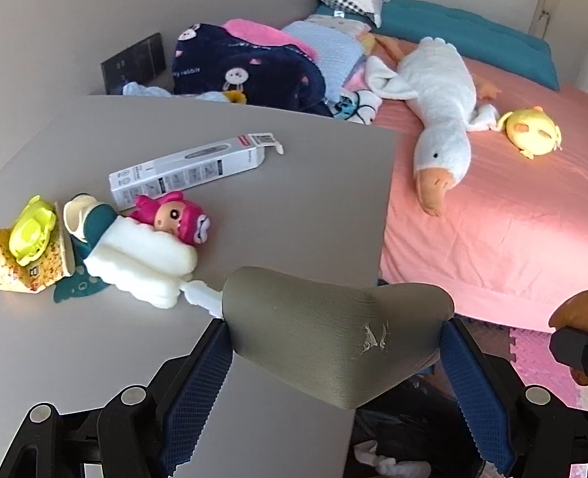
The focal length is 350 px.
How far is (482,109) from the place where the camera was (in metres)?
0.976

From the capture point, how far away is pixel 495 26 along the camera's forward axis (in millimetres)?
1461

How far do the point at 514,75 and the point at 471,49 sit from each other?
27.1 cm

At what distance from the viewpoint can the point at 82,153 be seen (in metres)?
0.360

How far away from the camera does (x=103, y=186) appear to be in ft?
1.048

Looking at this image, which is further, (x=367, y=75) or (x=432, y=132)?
(x=367, y=75)

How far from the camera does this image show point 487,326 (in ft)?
3.307

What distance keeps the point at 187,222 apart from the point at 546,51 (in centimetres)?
220.5

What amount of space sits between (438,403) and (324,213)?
0.634m

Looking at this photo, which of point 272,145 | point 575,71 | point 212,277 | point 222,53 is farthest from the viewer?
point 575,71

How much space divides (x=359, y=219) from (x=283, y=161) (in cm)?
10.3

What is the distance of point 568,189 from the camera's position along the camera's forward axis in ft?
2.645

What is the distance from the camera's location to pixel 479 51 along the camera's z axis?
145.4 centimetres

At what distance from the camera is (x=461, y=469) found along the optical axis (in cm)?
60.8

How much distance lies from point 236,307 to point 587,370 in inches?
5.63

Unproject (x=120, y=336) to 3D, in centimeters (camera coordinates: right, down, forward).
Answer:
(-12.2, 6.6, 21.6)

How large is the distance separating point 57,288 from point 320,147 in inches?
11.39

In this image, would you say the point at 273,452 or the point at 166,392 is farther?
the point at 273,452

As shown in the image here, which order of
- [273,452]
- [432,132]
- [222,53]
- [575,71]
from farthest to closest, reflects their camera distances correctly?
[575,71]
[432,132]
[222,53]
[273,452]

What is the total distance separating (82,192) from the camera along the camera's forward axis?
31.3cm

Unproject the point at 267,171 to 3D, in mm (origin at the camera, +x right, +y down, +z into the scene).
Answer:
(-26, -65, 334)

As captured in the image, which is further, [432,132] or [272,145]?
[432,132]

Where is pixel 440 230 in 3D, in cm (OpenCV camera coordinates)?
(35.4, -2.2, 80.4)
